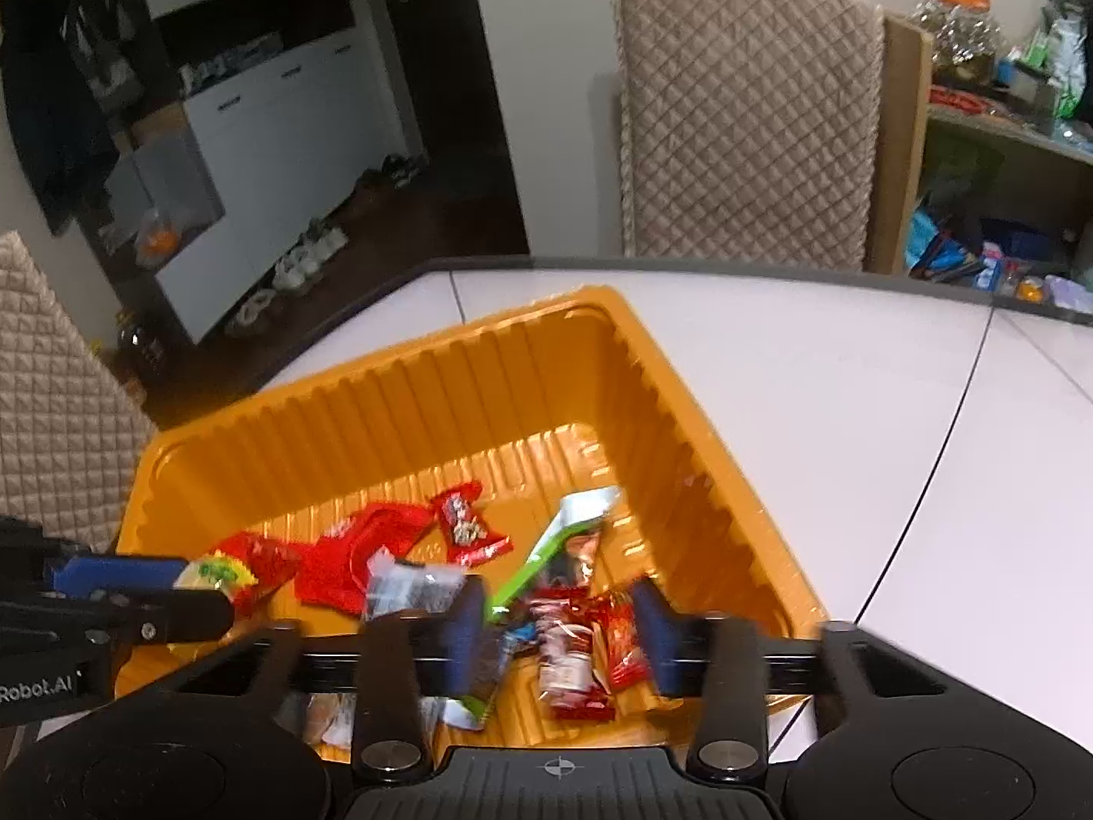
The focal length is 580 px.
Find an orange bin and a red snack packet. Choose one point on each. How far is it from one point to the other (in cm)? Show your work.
Orange bin: pixel (549, 400), depth: about 30.0 cm
Red snack packet: pixel (472, 542), depth: about 25.8 cm
Gap across the image: about 7.6 cm
Depth gap = 30.0 - 25.8 = 4.2 cm
Straight-line distance = sqrt(gap across the image^2 + depth gap^2) = sqrt(7.6^2 + 4.2^2) = 8.7 cm
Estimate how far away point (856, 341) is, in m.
0.332
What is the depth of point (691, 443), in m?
0.208
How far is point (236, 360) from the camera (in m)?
1.819
